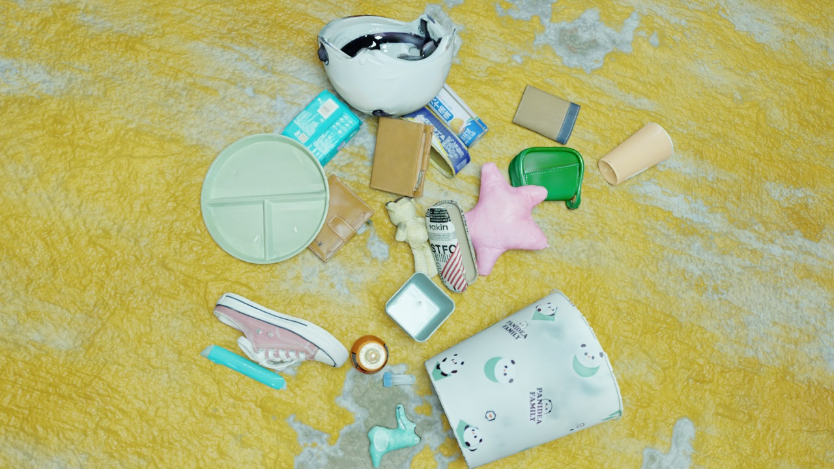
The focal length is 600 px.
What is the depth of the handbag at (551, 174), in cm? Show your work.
Opposite edges: (508, 172), (583, 172)
Real span across the line of sight ≈ 14.1 cm
Span in the image = 583 - 508 = 75 px
Depth = focal length · real span / span in the image = 600 · 14.1 / 75 = 112.8 cm
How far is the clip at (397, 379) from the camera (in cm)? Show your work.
Opposite edges: (383, 379), (415, 379)
Real span across the line of sight ≈ 5.7 cm
Span in the image = 415 - 383 = 32 px
Depth = focal length · real span / span in the image = 600 · 5.7 / 32 = 106.9 cm
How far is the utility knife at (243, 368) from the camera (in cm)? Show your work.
Opposite edges: (204, 348), (285, 384)
Real span across the line of sight ≈ 15.3 cm
Span in the image = √((285 - 204)² + (384 - 348)²) = 89 px
Depth = focal length · real span / span in the image = 600 · 15.3 / 89 = 103.1 cm
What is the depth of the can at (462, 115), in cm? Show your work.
Opposite edges: (437, 93), (480, 138)
Real span across the line of sight ≈ 11.6 cm
Span in the image = √((480 - 437)² + (138 - 93)²) = 62 px
Depth = focal length · real span / span in the image = 600 · 11.6 / 62 = 112.3 cm
